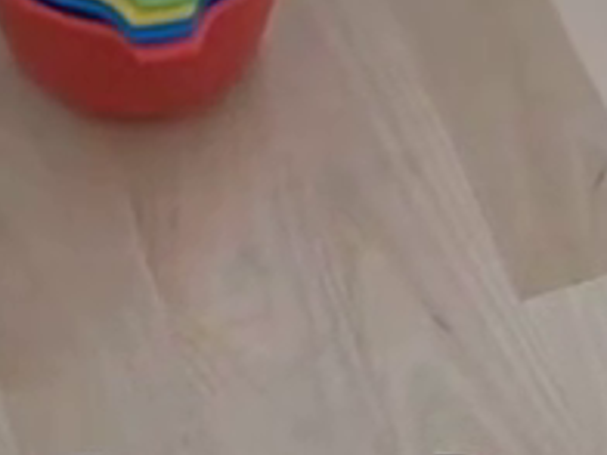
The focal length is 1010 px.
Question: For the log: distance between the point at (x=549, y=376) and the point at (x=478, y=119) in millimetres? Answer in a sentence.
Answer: I get 78 millimetres.

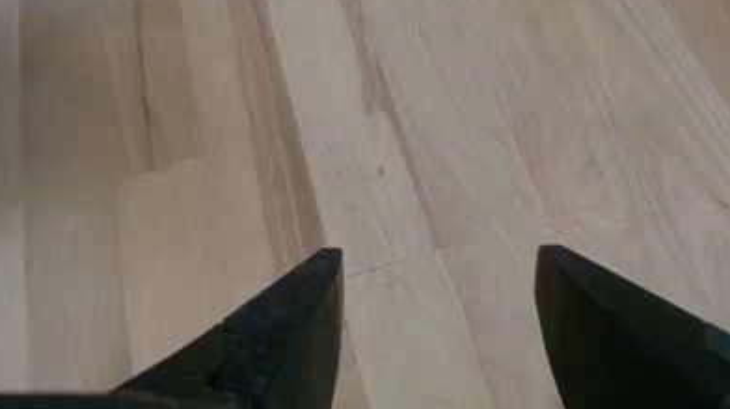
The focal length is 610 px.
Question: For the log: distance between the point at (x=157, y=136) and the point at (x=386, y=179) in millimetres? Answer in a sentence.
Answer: I get 118 millimetres.

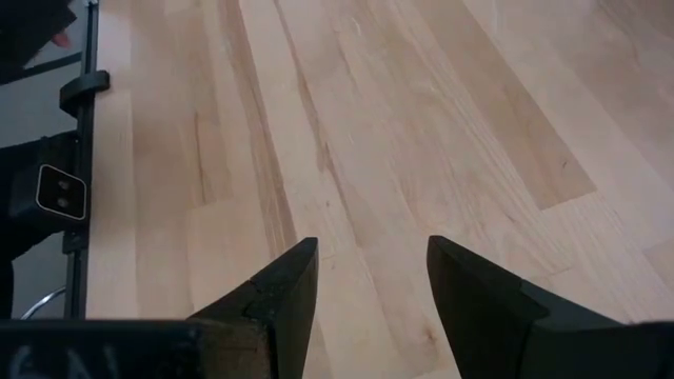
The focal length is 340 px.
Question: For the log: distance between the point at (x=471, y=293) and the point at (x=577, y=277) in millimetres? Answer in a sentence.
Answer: I get 215 millimetres.

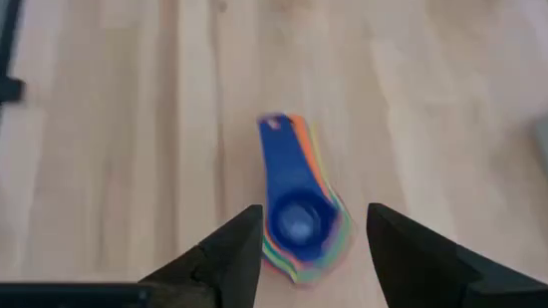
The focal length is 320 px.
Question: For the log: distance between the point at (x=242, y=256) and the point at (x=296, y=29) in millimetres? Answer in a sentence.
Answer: I get 374 millimetres.

